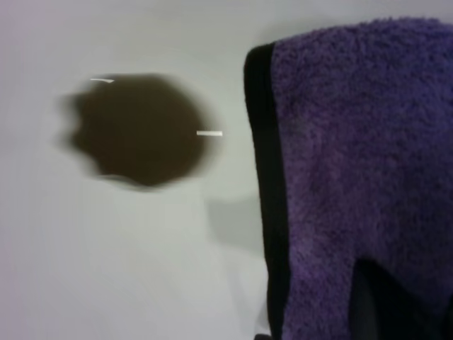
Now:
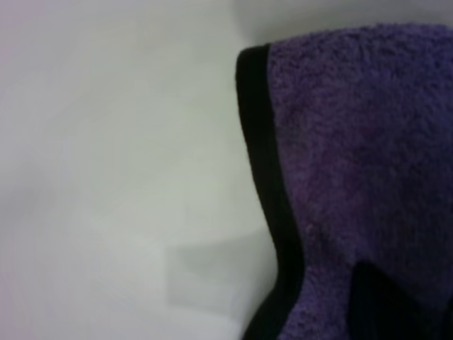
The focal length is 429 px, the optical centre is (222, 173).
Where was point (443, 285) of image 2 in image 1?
on the gripper
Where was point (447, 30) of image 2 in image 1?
moved
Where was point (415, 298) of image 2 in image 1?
on the gripper
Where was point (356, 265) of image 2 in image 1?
on the gripper
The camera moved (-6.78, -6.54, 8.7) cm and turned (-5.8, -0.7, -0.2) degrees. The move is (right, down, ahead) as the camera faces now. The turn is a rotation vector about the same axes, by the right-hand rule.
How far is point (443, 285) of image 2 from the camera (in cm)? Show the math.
In image 1: it moves with the camera, so can't triangulate
Depth ≈ 10.9 cm
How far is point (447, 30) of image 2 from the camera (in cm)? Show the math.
In image 1: it moved, so can't triangulate
Depth ≈ 10.4 cm
